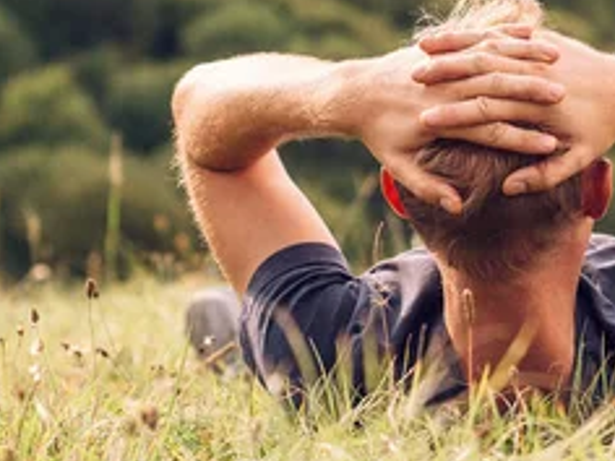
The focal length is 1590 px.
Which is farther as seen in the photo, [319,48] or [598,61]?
[319,48]

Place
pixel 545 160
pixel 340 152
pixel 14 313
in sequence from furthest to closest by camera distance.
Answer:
1. pixel 340 152
2. pixel 14 313
3. pixel 545 160

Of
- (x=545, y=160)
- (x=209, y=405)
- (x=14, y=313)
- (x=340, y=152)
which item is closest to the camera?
(x=545, y=160)

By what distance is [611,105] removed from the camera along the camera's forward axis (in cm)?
273

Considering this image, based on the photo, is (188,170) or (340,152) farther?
(340,152)

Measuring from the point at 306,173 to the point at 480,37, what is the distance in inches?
934

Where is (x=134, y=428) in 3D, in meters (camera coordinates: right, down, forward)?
(-0.32, 0.36, 2.96)

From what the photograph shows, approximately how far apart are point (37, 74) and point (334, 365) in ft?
95.0

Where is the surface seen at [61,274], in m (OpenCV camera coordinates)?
(-2.18, 0.39, 14.31)

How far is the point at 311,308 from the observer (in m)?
3.02

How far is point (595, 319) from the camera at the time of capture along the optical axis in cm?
297

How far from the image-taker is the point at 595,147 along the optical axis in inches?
106

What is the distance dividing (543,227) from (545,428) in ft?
1.15

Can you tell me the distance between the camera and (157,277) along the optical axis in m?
6.53

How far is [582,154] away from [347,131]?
443 millimetres

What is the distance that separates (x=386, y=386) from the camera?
294 centimetres

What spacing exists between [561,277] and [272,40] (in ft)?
97.1

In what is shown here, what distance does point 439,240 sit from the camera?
2741 millimetres

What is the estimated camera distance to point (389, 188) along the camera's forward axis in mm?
2785

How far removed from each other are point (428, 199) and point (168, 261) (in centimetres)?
357

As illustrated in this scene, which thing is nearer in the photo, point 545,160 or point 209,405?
point 545,160

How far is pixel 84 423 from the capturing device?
2.84 metres

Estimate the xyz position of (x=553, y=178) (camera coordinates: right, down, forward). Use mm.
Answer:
(405, -85, 2598)
